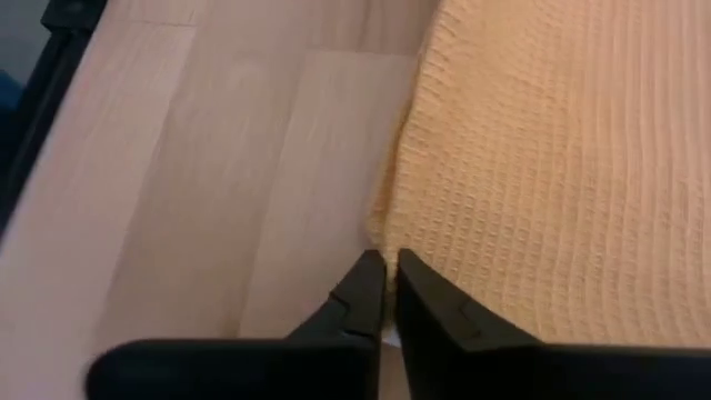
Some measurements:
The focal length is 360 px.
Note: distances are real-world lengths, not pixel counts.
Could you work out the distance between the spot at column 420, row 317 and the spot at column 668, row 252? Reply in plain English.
They're about 3.3 in apart.
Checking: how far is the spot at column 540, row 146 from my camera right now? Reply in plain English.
Depth: 4.5 in.
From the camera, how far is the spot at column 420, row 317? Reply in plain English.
Around 3.0 in.
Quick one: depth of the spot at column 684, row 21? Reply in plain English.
4.8 in, roughly.
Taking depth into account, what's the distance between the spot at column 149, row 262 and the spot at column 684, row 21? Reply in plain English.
Around 7.8 in.
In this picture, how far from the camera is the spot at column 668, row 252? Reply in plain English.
The spot at column 668, row 252 sits about 4.1 in away.
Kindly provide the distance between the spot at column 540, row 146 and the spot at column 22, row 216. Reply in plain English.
Just about 7.1 in.
